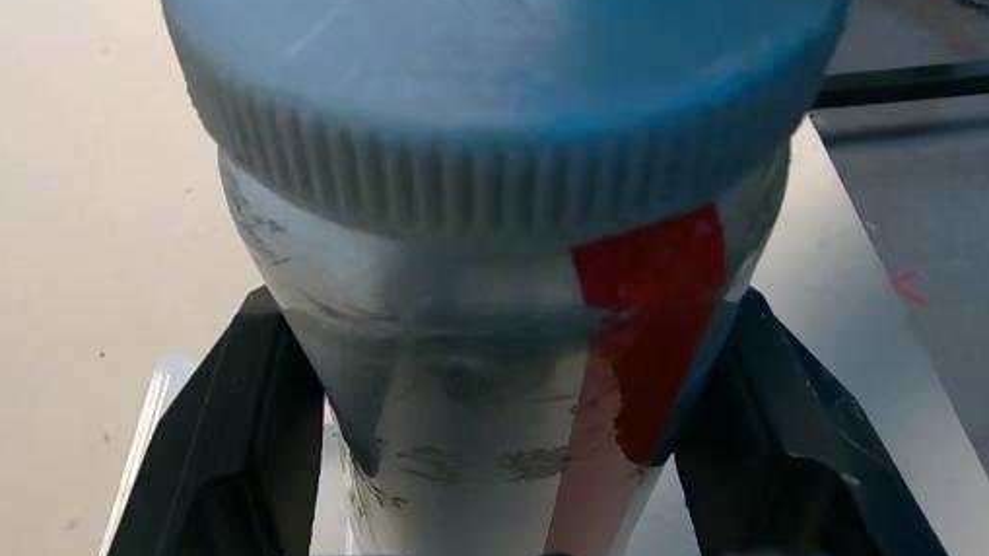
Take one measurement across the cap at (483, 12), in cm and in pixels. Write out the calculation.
True size ≈ 5.2 cm
Edge pixels: (166, 12), (844, 12)
Size in pixels = 844 − 166 = 678 px
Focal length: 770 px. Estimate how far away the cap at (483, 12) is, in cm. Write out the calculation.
Depth = focal length × true size ÷ size in pixels = 770 × 5.2 ÷ 678 = 5.9 cm
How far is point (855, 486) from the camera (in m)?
0.074
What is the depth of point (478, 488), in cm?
8.8
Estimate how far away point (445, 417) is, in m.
0.078
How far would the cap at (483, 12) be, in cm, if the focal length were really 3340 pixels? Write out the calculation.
Depth = focal length × true size ÷ size in pixels = 3340 × 5.2 ÷ 678 = 25.6 cm
